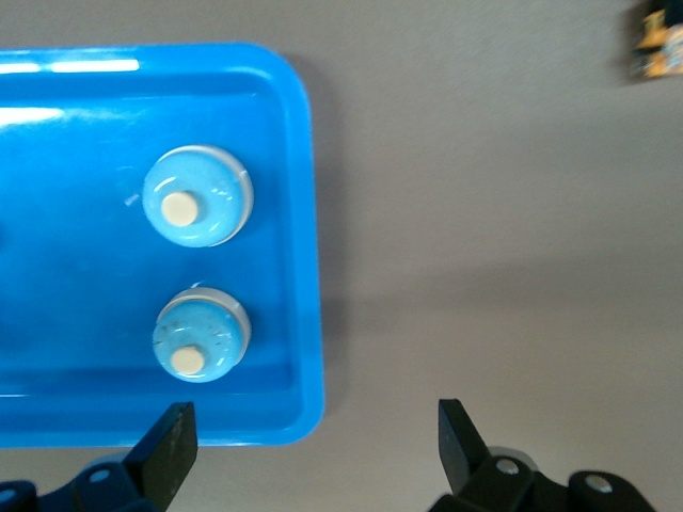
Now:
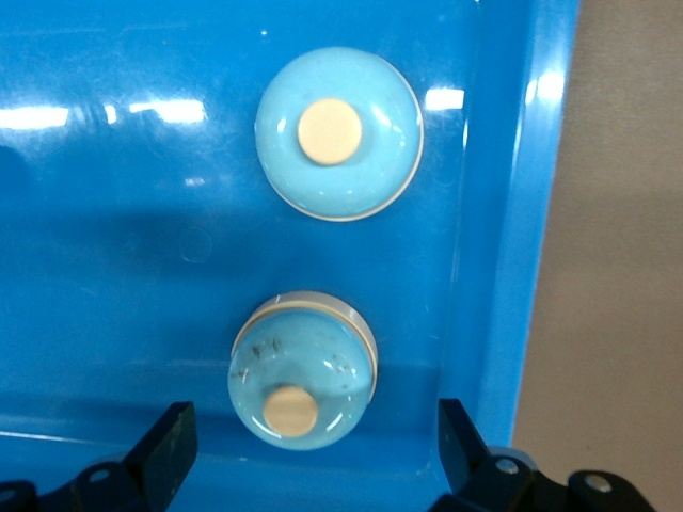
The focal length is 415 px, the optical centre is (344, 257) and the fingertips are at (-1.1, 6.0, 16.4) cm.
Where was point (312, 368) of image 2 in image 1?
[198, 335]
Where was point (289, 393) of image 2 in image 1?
[186, 351]
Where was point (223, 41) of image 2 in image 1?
[119, 139]
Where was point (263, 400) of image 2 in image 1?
[172, 356]
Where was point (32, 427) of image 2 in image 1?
[33, 389]
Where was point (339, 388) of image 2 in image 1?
[215, 345]
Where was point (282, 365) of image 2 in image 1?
[180, 335]
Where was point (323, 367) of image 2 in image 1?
[204, 334]
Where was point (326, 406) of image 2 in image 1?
[209, 356]
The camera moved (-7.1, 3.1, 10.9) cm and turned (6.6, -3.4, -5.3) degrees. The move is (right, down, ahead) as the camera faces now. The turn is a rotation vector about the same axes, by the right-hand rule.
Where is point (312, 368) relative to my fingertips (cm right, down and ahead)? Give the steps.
In image 1: (198, 335)
Lens distortion: small
Without the rotation = (198, 335) rotated by (-6.6, 3.4, 5.3) degrees = (213, 371)
Shift in x = 213 - 312 = -99 px
Pixels from centre = 213 - 344 = -131 px
Depth = (focal length * move right - pixels from centre * move ahead) / shift = (415 * (-7.1) - (-131) * 10.9) / (-99) = (-2946.5 - (-1427.9)) / (-99) = -1518.6 / (-99) = 15.3 cm
Right of the camera = (x - centre x) * depth / focal length = (312 - 344) * 15.3 / 415 = -1.2 cm
Down from the camera = (y - centre y) * depth / focal length = (368 - 257) * 15.3 / 415 = 4.1 cm
From the fingertips = (right, down, depth) - fingertips = (-1.2, 4.1, 15.3) - (-1.1, 6.0, 16.4) = (-0.1, -1.9, -1.1) cm
Between the fingers? no
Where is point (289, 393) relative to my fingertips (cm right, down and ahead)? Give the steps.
In image 1: (186, 351)
Lens distortion: small
Without the rotation = (186, 351) rotated by (-6.6, 3.4, 5.3) degrees = (199, 386)
Shift in x = 199 - 289 = -90 px
Pixels from centre = 199 - 344 = -145 px
Depth = (focal length * move right - pixels from centre * move ahead) / shift = (415 * (-7.1) - (-145) * 10.9) / (-90) = (-2946.5 - (-1580.5)) / (-90) = -1366 / (-90) = 15.2 cm
Right of the camera = (x - centre x) * depth / focal length = (289 - 344) * 15.2 / 415 = -2.0 cm
Down from the camera = (y - centre y) * depth / focal length = (393 - 257) * 15.2 / 415 = 5.0 cm
From the fingertips = (right, down, depth) - fingertips = (-2.0, 5.0, 15.2) - (-1.1, 6.0, 16.4) = (-0.9, -1.0, -1.2) cm
Between the fingers? maybe
